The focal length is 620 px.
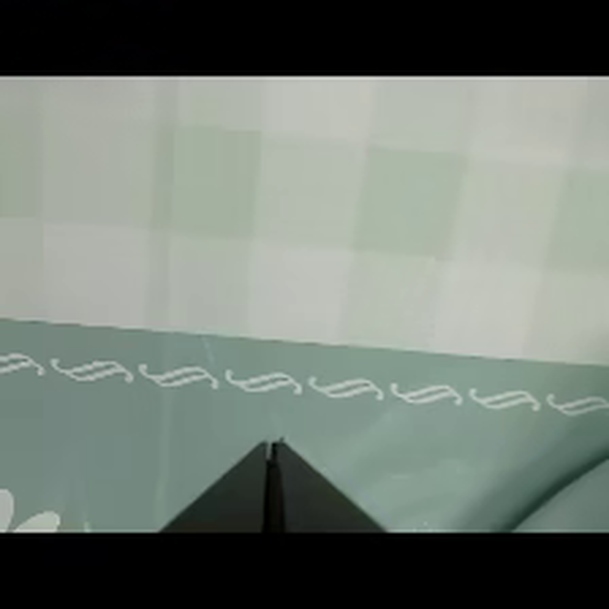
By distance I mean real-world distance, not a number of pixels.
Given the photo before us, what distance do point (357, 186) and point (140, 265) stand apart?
3.73 inches

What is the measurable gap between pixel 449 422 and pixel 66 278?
0.598 ft

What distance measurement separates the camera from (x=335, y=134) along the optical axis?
9.75 inches

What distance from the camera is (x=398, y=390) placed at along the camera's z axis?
0.927ft

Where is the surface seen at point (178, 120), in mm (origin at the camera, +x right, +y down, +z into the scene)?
(-33, -84, 241)

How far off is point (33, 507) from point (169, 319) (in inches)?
4.30

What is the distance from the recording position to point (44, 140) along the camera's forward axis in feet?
0.786

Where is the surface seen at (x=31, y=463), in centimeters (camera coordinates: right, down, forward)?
(-10.4, 5.6, 27.9)

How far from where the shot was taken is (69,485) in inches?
11.14

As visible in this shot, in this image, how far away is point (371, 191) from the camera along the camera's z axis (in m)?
0.255

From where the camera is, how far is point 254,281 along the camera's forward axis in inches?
10.32

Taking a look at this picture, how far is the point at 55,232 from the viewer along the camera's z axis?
0.250m

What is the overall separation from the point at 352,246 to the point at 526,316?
86mm

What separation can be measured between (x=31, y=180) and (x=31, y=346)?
0.069 meters

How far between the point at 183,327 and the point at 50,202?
0.073 m

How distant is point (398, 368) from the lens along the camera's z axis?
0.280 metres

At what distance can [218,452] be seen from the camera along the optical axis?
284 mm

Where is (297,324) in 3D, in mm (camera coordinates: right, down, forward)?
(14, -6, 269)
